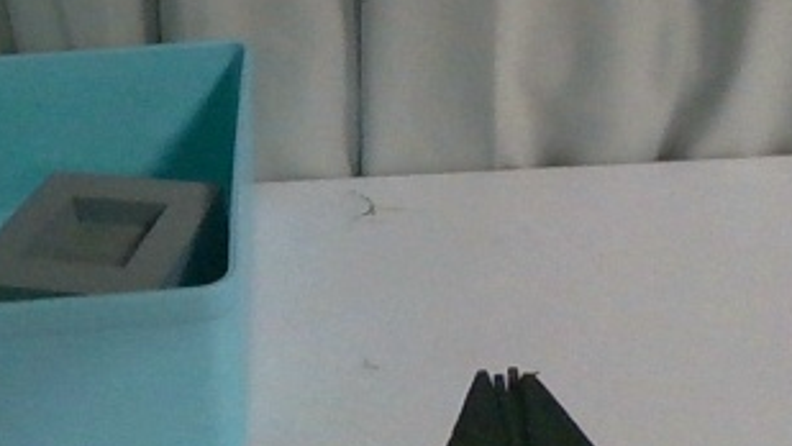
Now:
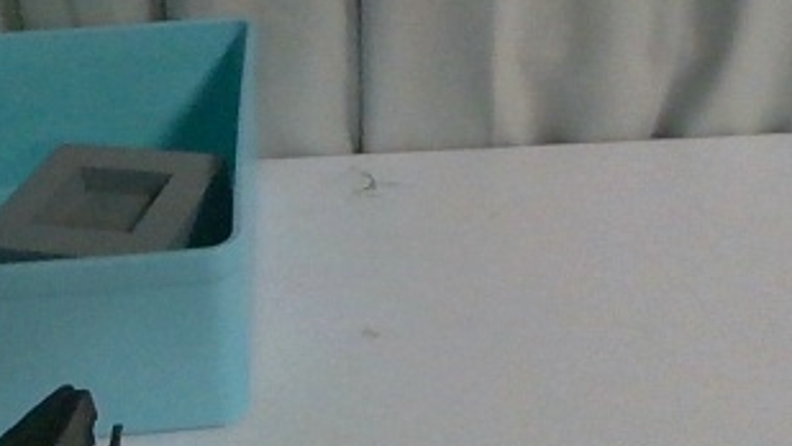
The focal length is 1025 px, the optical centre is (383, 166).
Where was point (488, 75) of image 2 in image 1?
[489, 97]
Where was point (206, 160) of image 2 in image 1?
[201, 189]
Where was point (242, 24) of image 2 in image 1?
[238, 46]
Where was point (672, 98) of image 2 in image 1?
[677, 120]
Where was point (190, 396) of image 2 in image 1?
[186, 434]
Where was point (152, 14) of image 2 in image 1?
[147, 35]
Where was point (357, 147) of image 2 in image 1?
[356, 170]
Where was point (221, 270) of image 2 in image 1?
[217, 308]
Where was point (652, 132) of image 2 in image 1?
[656, 154]
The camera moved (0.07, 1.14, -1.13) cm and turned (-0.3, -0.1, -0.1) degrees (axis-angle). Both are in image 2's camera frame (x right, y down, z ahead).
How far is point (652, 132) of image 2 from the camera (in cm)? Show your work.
Same point in image 1: (656, 154)
Lens distortion: small
Without the rotation = (656, 154) rotated by (0.3, 0.1, 0.1) degrees = (658, 149)
Disparity in y = 149 − 132 = 17 px
Pixels from centre = 149 − 166 = -17 px
Depth = (focal length × move down − pixels from centre × move ahead) / disparity = (1025 × 1.14 − (-17) × (-1.13)) / 17 = (1168.5 − 19.21) / 17 = 1149.29 / 17 = 67.6 cm
